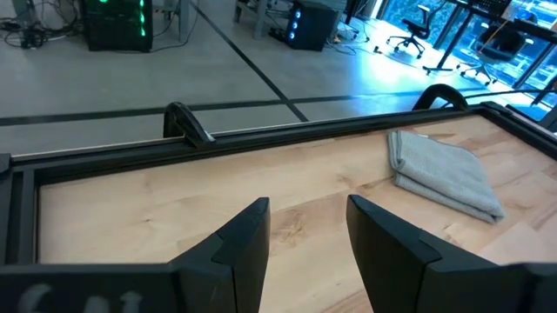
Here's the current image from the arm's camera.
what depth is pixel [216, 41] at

9.3 feet

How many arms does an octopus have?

An octopus has eight arms.

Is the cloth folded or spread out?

The cloth is folded.

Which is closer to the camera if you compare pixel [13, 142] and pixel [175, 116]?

Pixel [175, 116]

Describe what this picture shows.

A black gripper is over a wooden table with a black rail along its edge and a grey cloth on top, with computer towers and office chairs on the floor beyond.

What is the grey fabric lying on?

A light wooden tabletop

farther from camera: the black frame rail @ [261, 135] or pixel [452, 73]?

Pixel [452, 73]

